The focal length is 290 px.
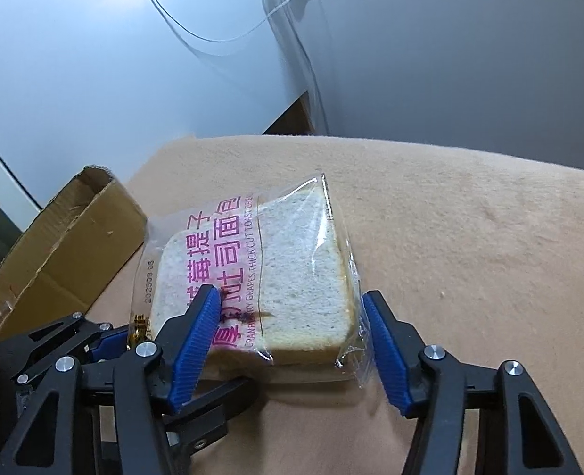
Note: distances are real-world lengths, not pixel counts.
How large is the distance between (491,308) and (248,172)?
0.218 m

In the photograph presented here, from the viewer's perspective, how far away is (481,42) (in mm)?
363

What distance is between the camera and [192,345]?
3.22 inches

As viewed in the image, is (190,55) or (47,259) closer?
(47,259)

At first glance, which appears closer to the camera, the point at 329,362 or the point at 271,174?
the point at 329,362

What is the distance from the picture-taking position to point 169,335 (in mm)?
82

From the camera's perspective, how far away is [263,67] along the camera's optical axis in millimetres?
551

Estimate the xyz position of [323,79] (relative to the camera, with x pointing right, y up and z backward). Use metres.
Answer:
(0.079, 0.384, -0.635)

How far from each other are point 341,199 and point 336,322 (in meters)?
0.112

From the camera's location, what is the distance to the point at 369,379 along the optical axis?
11.6cm

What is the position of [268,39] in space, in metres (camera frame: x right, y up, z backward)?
(-0.050, 0.438, -0.538)

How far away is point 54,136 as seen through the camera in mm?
271

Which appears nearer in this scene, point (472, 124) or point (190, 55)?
point (190, 55)

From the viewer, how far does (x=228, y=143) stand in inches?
12.27

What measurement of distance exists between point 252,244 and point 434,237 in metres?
0.101

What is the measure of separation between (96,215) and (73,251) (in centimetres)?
3.6

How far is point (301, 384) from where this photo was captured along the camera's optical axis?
12.4 cm
